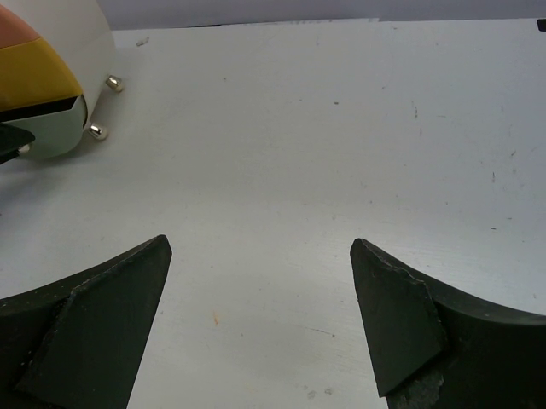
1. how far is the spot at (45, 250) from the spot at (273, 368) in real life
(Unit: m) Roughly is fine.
Approximately 0.34 meters.
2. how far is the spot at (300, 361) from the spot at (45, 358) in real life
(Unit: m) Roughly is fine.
Approximately 0.28 meters.
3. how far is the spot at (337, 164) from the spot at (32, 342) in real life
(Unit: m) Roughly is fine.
Approximately 0.39 meters.
